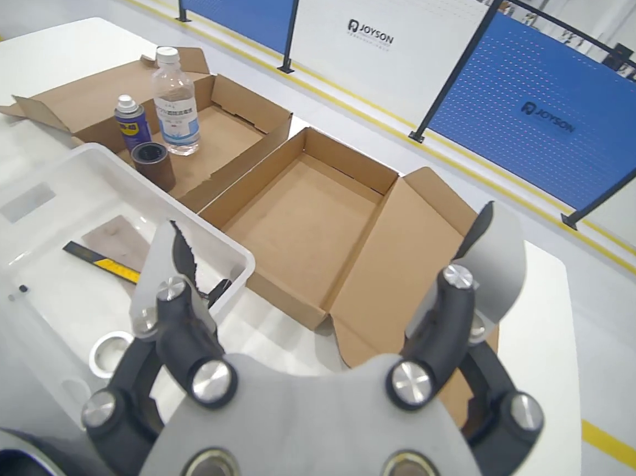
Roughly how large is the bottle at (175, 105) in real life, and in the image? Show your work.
True span ≈ 18.1 cm
Edges: (168, 47), (181, 154)
Span in the image = √((181 − 168)² + (154 − 47)²) = 108 px
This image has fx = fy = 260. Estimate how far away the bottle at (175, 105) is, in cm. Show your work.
Depth = focal length × true span ÷ span in the image = 260 × 18.1 ÷ 108 = 43.6 cm
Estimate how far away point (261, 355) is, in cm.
32.4
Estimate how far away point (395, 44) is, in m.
2.096
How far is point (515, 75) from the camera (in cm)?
180.2
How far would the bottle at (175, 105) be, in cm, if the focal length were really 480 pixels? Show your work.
Depth = focal length × true span ÷ span in the image = 480 × 18.1 ÷ 108 = 80.4 cm
